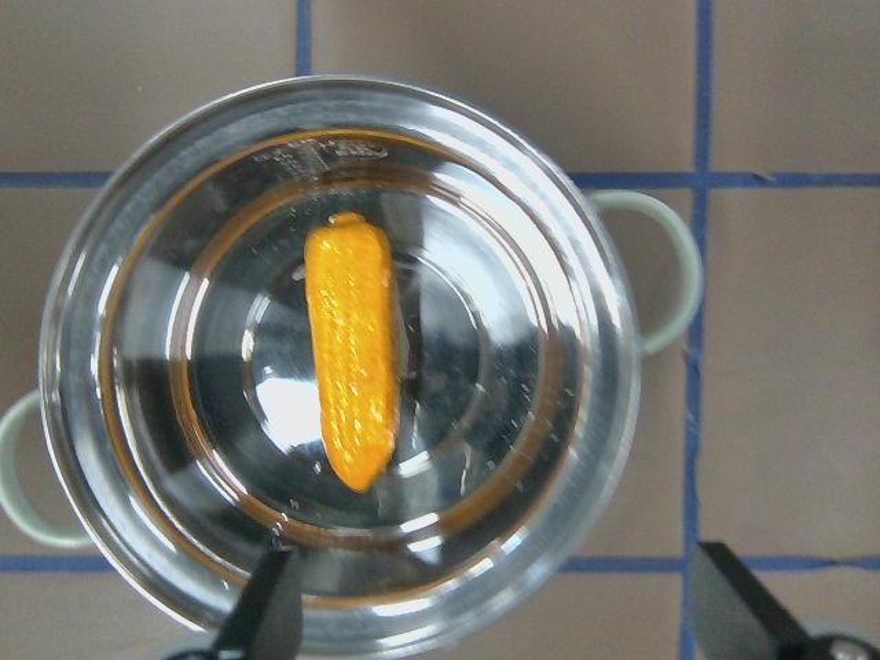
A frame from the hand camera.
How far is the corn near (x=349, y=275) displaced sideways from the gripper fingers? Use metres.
left by 0.058
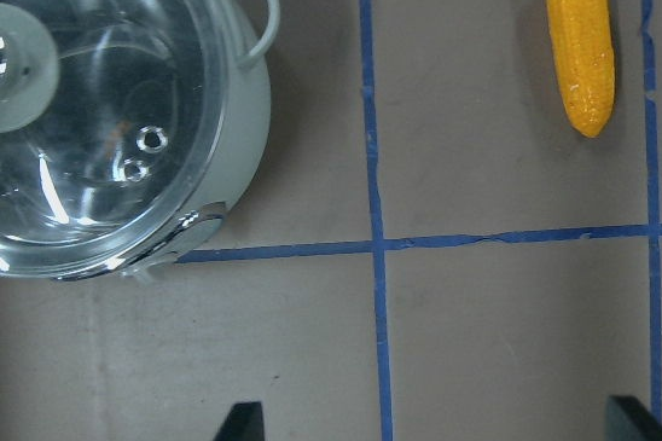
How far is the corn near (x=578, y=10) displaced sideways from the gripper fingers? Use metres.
right by 0.132
